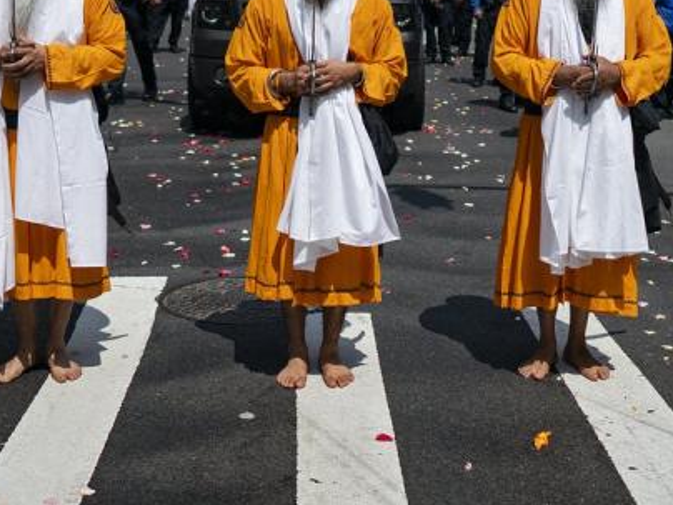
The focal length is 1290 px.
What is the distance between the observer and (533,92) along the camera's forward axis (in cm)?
538

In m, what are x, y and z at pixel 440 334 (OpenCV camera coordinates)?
(0.51, 0.40, 6.37)

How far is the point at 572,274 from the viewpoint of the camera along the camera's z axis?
5.65 metres

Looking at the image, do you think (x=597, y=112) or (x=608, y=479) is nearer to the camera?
(x=608, y=479)

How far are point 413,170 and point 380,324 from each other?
4688 millimetres

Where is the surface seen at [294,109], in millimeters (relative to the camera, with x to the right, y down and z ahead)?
(-177, -596, 5375)

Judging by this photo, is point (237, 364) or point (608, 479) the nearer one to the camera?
point (608, 479)

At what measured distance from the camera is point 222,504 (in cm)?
429

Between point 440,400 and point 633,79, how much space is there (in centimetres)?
157

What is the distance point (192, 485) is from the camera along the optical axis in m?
4.45

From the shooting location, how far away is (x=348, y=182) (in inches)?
209

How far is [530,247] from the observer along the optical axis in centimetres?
560

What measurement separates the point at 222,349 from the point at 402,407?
111 cm

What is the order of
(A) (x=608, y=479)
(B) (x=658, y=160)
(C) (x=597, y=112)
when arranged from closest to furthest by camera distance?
(A) (x=608, y=479) < (C) (x=597, y=112) < (B) (x=658, y=160)

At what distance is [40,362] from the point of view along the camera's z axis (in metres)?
5.81

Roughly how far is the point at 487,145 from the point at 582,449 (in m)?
8.09

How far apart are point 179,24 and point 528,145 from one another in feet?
60.9

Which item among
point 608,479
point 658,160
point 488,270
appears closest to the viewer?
point 608,479

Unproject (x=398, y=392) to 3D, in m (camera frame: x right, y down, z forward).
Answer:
(0.27, 0.60, 5.51)

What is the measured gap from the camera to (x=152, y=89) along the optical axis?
15.5m

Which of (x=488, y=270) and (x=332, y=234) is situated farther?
(x=488, y=270)

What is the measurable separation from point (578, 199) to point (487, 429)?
1062 millimetres

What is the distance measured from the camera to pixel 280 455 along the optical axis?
15.6 ft
